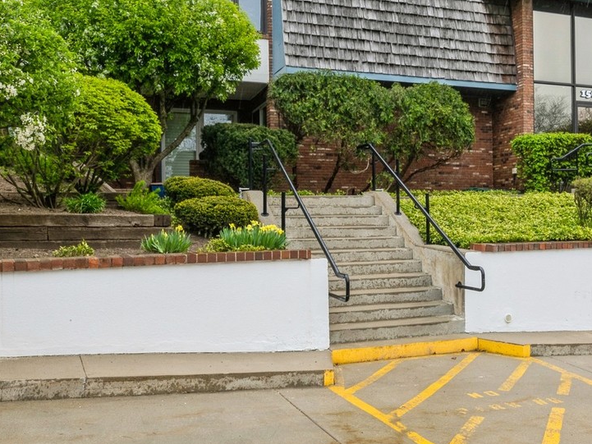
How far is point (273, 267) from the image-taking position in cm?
858

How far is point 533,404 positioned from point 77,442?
3.67 metres

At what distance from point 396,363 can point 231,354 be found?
174 centimetres

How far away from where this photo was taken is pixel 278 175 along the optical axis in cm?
1488

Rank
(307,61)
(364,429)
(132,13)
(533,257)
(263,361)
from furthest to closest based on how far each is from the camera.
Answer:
1. (307,61)
2. (132,13)
3. (533,257)
4. (263,361)
5. (364,429)

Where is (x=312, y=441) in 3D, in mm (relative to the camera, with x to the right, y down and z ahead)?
(141, 1563, 5872)

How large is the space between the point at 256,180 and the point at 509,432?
29.5 ft

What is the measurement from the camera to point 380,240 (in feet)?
37.7

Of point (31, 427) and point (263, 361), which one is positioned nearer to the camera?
point (31, 427)

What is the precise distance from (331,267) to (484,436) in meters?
4.84

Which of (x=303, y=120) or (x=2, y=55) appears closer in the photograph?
(x=2, y=55)

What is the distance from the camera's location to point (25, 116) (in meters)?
9.16

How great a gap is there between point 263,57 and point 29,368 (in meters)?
10.3

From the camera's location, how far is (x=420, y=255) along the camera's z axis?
10.9 meters

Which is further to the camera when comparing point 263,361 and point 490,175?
point 490,175

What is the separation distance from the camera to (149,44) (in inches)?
529

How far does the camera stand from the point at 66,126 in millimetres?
10789

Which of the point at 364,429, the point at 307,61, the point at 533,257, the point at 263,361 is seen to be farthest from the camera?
the point at 307,61

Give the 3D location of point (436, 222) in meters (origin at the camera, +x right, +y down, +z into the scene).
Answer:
(1.88, 0.01, 10.35)

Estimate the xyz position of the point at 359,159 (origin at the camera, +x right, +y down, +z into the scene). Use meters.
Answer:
(1.28, -1.25, 15.56)

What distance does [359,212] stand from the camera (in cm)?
1257

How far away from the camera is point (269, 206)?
12.9 m

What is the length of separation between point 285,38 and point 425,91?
3084 millimetres
